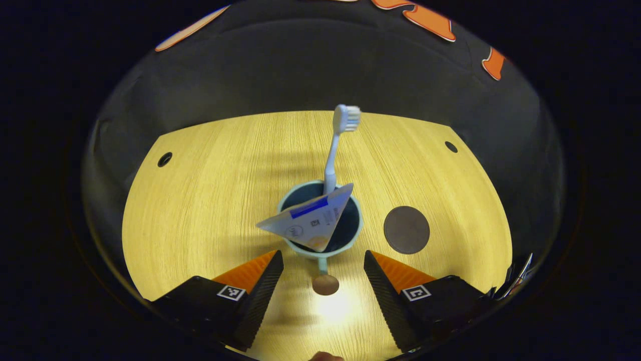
Operator: Order pixel x=390, y=269 and pixel x=233, y=256 by distance to the camera: which is closest? Tell me briefly.
Robot: It's pixel x=390, y=269.
Operator: Order pixel x=261, y=170 and pixel x=209, y=252 by distance to the camera: which is closest? Tell me briefly.
Robot: It's pixel x=209, y=252.
Operator: Order pixel x=365, y=140 and pixel x=302, y=263 by distance to the camera: which is closest? Tell me briefly.
Robot: It's pixel x=302, y=263.
Operator: How far away does pixel x=412, y=184 sit from the point where this was shot? Tell me briefly.
Robot: I'd estimate 0.334 m.
Operator: What's the spatial distance between pixel x=365, y=140 and pixel x=233, y=256? Tell me briefly.
Robot: Roughly 0.424 m.
